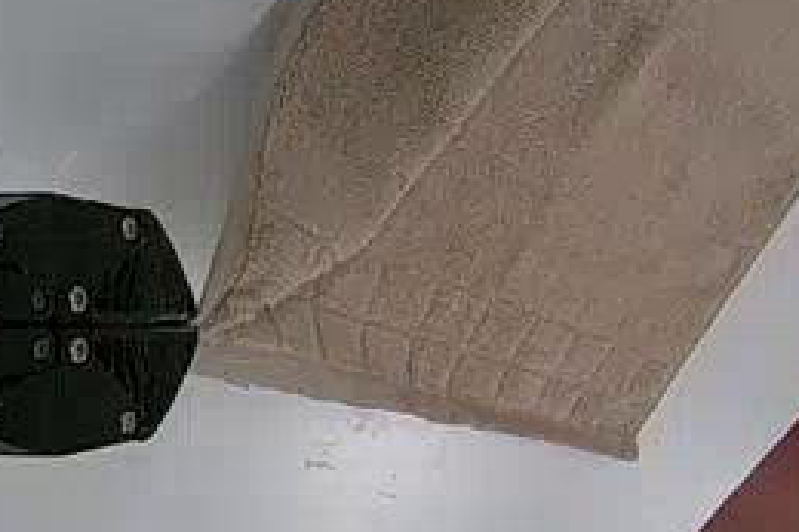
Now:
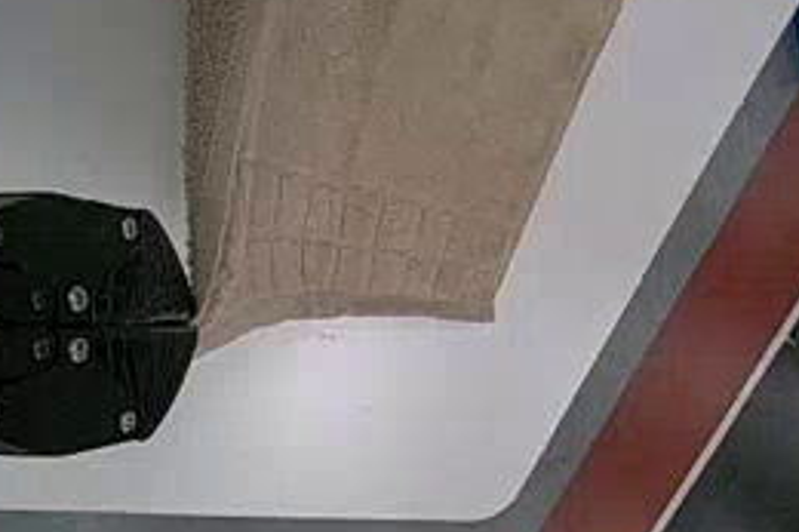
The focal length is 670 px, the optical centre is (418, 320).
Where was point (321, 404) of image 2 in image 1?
out of view
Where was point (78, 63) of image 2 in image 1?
[187, 194]
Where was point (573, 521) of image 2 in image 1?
out of view
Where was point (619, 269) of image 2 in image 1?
[728, 461]
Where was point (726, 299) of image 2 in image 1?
out of view
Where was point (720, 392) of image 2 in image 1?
out of view
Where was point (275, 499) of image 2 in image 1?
out of view
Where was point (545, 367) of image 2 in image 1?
out of view
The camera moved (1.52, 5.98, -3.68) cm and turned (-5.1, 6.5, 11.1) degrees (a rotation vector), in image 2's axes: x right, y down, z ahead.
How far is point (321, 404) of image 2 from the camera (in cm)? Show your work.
Same point in image 1: out of view, so can't triangulate
Estimated depth ≈ 43.1 cm
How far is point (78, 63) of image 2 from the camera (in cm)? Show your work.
Same point in image 1: (187, 194)
Lens distortion: small
Corrected for the turn = (187, 194) rotated by (5.1, -6.5, -11.1) degrees = (65, 182)
Parallax in y = 182 − 63 = 119 px
Pixels from centre = 182 − 320 = -138 px
Depth = (focal length × move down − pixels from centre × move ahead) ÷ parallax = (670 × 5.98 − (-138) × (-3.68)) ÷ 119 = (4006.6 − 507.84) ÷ 119 = 3498.76 ÷ 119 = 29.4 cm
